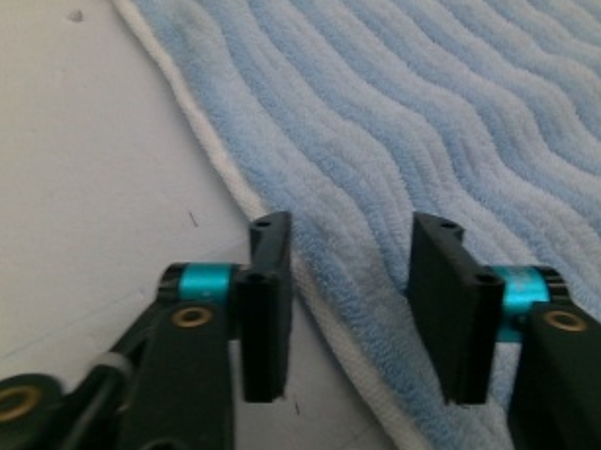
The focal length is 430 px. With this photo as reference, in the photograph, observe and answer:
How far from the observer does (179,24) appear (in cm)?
16.4

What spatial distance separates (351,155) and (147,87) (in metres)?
0.074

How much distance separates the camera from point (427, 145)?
0.457 feet

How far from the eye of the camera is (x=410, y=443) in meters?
0.093

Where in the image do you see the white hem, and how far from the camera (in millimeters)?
(331, 339), 102 millimeters

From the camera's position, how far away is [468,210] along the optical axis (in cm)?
12.7

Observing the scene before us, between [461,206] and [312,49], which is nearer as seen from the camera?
[461,206]

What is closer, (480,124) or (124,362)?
(124,362)

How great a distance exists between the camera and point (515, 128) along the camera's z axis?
0.480ft

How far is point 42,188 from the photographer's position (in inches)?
4.86

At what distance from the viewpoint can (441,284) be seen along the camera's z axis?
0.078 meters

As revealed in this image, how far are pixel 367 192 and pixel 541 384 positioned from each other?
6.1cm

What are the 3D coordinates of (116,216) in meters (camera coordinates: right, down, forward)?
(-0.051, -0.002, 0.120)

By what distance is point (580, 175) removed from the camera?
13.7 cm

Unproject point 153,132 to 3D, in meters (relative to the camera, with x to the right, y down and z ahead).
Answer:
(-0.046, -0.030, 0.136)

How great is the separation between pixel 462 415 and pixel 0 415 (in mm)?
77

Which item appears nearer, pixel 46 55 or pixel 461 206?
pixel 461 206

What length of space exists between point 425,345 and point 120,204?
9.0 cm
